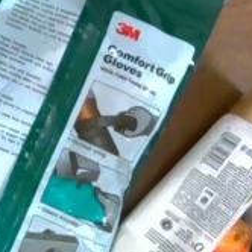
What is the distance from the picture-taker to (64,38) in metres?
0.31

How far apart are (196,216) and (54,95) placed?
0.389 ft

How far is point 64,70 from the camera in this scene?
315mm

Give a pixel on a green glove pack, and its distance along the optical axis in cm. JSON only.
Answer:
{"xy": [47, 119], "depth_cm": 31.4}

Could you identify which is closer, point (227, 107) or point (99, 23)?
point (99, 23)

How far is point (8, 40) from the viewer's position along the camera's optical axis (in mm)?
305

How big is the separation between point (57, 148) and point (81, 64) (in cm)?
5.6

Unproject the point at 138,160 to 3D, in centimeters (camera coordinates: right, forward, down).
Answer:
(0.7, 33.1, 2.2)

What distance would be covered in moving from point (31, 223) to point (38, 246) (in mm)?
16

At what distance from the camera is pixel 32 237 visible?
317mm

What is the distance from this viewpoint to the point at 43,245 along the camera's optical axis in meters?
0.32

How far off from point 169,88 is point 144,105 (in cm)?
2.0

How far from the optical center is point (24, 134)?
0.31m

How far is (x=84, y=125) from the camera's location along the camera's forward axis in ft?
1.05

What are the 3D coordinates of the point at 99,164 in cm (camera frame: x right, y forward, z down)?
(-1.8, 32.4, 2.5)

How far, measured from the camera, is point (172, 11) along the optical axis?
33.5 cm
